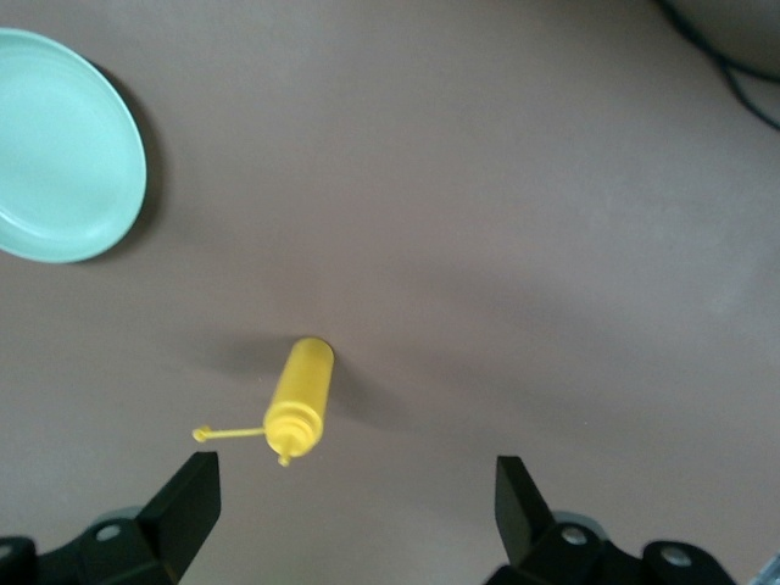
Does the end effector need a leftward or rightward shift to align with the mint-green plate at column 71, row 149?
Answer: Pretty sure it's left.
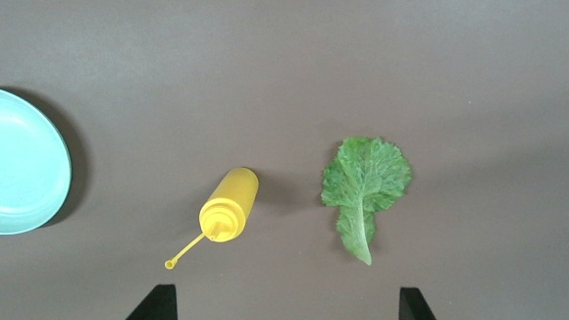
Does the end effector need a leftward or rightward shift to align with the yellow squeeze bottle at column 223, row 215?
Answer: Pretty sure it's left.
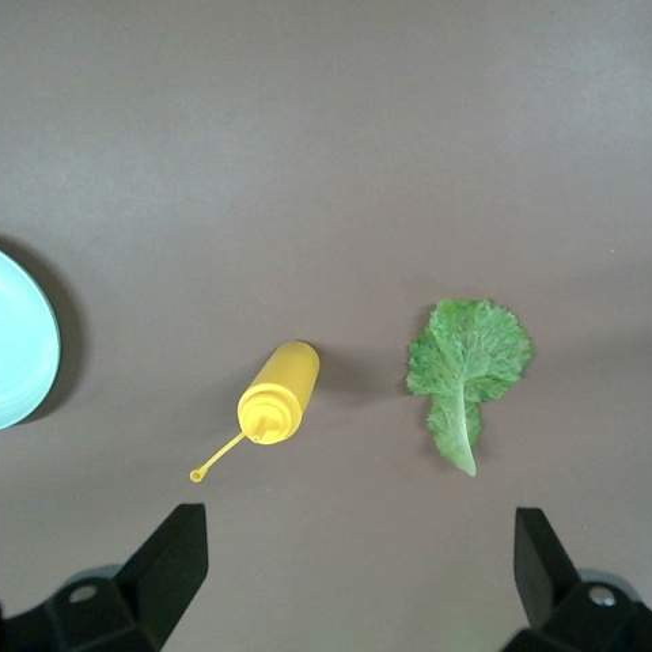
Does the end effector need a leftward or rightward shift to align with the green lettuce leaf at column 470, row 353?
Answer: Pretty sure it's right.
